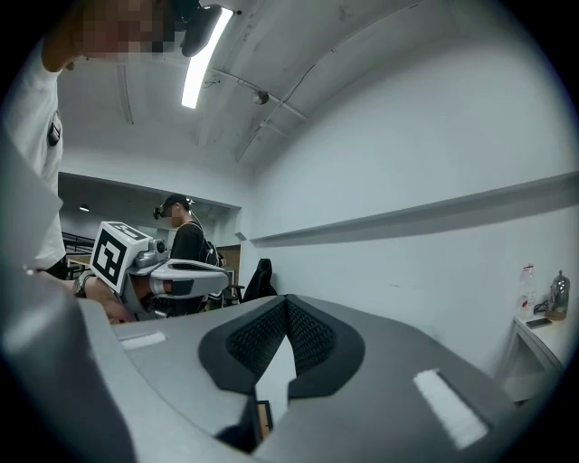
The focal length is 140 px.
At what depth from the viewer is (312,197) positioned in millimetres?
1291

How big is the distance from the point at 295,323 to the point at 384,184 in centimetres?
99.1

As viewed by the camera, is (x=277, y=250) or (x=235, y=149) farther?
(x=235, y=149)

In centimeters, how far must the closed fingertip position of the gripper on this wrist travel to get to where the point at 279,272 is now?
176.1

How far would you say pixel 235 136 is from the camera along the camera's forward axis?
83.48 inches

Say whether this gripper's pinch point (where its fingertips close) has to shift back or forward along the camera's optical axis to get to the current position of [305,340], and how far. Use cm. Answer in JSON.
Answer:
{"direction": "back", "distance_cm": 2.6}

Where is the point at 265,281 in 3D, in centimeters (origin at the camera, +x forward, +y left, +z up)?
(161.1, 29.2, -62.6)

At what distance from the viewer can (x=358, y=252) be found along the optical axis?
998 mm

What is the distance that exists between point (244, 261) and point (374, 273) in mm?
2276

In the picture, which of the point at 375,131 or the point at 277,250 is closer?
the point at 375,131

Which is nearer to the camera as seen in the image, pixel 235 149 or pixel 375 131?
pixel 375 131

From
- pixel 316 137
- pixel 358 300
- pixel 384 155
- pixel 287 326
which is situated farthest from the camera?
pixel 316 137

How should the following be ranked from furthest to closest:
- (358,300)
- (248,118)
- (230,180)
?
(230,180) > (248,118) > (358,300)

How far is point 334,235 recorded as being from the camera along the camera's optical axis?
120.0cm

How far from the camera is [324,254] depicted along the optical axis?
1.260 meters

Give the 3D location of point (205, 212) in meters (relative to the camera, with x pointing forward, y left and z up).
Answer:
(4.913, 3.303, 0.743)

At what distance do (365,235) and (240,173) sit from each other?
255.8cm

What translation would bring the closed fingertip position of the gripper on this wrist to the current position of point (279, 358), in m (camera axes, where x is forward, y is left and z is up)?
(0.439, 0.045, -0.596)

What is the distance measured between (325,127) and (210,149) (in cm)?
218.0

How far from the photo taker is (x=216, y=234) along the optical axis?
213.33 inches

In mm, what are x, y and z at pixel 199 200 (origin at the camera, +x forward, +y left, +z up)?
(2146, 1590, 541)

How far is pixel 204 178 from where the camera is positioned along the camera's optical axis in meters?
2.123

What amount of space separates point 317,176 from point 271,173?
105.2 centimetres

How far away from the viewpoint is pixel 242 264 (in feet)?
8.538

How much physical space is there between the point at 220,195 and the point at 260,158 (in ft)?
3.561

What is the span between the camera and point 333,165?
1133 millimetres

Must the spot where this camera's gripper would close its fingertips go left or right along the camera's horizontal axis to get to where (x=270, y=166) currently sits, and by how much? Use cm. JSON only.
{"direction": "left", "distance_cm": 31.8}
